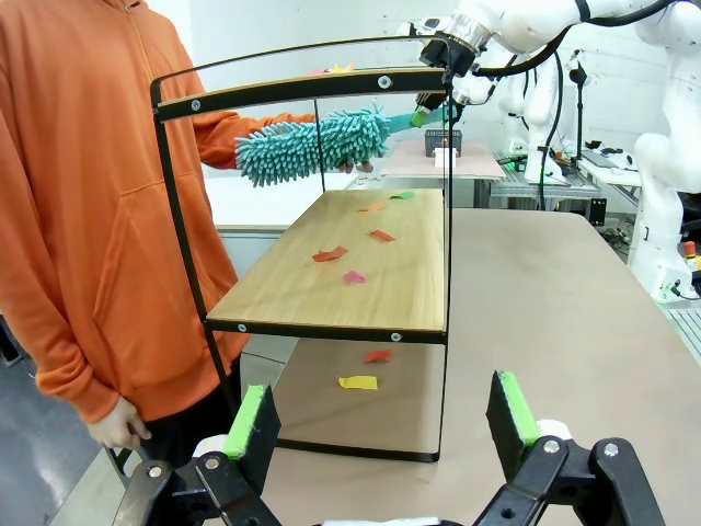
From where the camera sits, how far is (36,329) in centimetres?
34.3

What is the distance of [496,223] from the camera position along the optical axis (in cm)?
92.1

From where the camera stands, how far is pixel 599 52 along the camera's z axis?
2.619 meters

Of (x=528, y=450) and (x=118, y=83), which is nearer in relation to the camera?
(x=528, y=450)

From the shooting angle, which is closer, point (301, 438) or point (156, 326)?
point (301, 438)

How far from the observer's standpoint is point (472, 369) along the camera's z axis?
475mm

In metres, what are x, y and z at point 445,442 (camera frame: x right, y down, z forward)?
(0.098, 0.179, 0.378)

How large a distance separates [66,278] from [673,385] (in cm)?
76.5

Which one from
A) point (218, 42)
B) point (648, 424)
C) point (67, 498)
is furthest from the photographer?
point (218, 42)

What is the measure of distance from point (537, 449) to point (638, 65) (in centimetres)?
405.3

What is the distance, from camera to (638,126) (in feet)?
9.198

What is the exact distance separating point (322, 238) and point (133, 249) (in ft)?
0.757

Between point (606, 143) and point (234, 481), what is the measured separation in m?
3.876

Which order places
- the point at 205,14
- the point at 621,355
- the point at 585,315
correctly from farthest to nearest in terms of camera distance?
the point at 205,14 → the point at 585,315 → the point at 621,355

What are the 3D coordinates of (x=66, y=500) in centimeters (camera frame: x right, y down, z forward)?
(-106.8, 86.5, 101.6)

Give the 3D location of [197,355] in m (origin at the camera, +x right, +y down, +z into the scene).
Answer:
(-0.215, 0.120, 0.517)

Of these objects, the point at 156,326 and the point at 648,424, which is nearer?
the point at 648,424

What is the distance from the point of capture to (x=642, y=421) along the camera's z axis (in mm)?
347

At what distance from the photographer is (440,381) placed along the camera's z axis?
1.516 feet

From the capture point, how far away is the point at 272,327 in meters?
0.314

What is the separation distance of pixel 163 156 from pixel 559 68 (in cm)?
185.3

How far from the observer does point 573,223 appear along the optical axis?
89.9 cm

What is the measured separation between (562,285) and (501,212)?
39.9 centimetres
